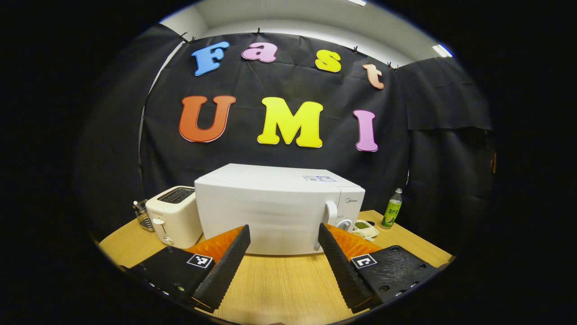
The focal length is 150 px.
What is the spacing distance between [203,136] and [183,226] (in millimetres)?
509

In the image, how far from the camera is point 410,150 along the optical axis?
0.75m

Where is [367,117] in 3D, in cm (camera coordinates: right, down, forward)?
(48.2, -32.6, 72.8)

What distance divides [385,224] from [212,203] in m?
0.62

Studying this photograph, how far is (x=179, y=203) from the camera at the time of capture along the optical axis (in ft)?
0.92

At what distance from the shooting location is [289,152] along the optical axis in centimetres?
71.1

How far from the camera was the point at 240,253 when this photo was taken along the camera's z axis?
104mm

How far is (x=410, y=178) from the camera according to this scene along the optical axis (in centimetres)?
74.4

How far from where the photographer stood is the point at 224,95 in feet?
2.02

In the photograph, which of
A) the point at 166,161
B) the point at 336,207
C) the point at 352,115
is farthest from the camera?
the point at 352,115

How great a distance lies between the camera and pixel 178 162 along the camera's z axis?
0.58 meters

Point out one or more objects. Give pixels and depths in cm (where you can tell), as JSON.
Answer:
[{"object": "white box-shaped microwave oven", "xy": [270, 212], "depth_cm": 28.3}, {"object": "green-labelled plastic bottle", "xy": [392, 208], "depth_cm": 43.3}, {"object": "light wooden table", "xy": [279, 280]}, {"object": "white two-slot toaster", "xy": [173, 216], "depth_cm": 23.7}, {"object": "small wire basket", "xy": [143, 217]}]

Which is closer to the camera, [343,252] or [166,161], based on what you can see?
[343,252]

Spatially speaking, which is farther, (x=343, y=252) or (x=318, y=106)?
(x=318, y=106)

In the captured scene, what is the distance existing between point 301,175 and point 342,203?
0.16 m

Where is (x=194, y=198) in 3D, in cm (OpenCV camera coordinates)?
(-27.1, 11.2, 34.5)

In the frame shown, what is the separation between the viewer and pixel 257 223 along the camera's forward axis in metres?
0.28

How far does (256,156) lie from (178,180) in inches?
17.84
